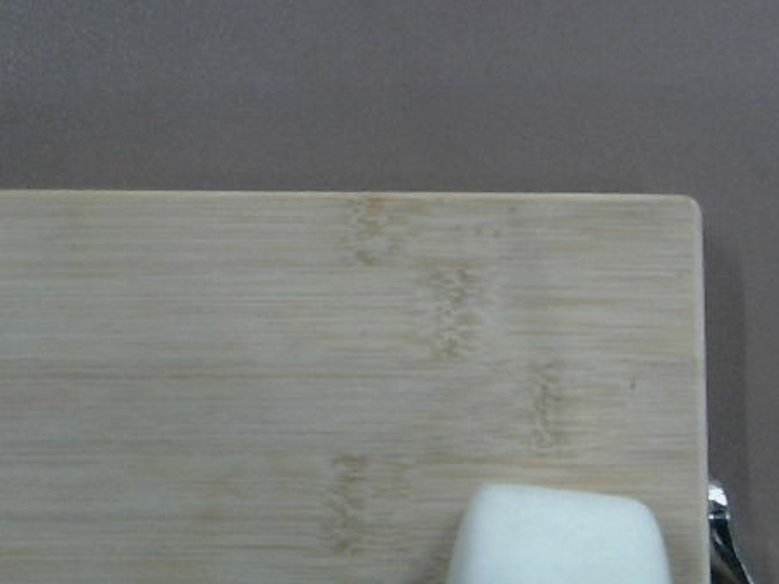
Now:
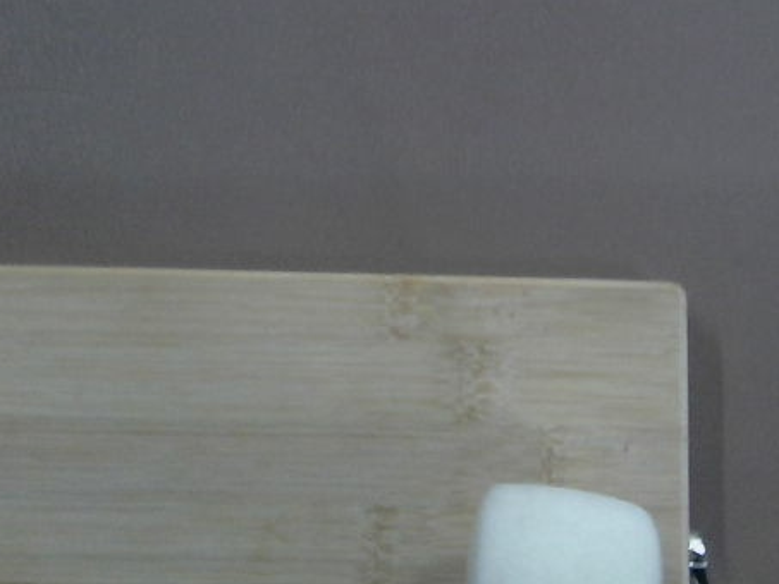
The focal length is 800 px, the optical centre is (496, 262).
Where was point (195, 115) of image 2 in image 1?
[134, 20]
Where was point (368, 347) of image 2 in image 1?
[332, 274]
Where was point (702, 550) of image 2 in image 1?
[723, 500]
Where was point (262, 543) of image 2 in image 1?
[212, 500]
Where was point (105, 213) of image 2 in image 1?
[35, 133]
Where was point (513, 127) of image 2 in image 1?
[498, 25]
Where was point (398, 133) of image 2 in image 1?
[366, 34]
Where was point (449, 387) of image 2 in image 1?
[426, 318]
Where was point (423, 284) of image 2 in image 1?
[394, 200]
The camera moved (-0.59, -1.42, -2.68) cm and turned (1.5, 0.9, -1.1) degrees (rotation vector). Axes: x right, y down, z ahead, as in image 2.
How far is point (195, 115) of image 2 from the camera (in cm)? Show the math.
Match in image 1: (134, 20)
Lens distortion: small
Without the rotation = (134, 20) rotated by (-1.5, -0.9, 1.1) degrees = (126, 34)
Shift in y = 34 - 115 = -81 px
Pixels from centre = 34 - 262 = -228 px
Depth = (focal length · move down - pixels from centre · move ahead) / shift = (800 · (-1.42) - (-228) · (-2.68)) / (-81) = (-1136 - 611.04) / (-81) = -1747.04 / (-81) = 21.6 cm
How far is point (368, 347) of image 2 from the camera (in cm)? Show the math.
Match in image 1: (332, 274)
Lens distortion: small
Without the rotation = (332, 274) rotated by (-1.5, -0.9, 1.1) degrees = (318, 292)
Shift in y = 292 - 347 = -55 px
Pixels from centre = 292 - 262 = 30 px
Depth = (focal length · move down - pixels from centre · move ahead) / shift = (800 · (-1.42) - 30 · (-2.68)) / (-55) = (-1136 - (-80.4)) / (-55) = -1055.6 / (-55) = 19.2 cm
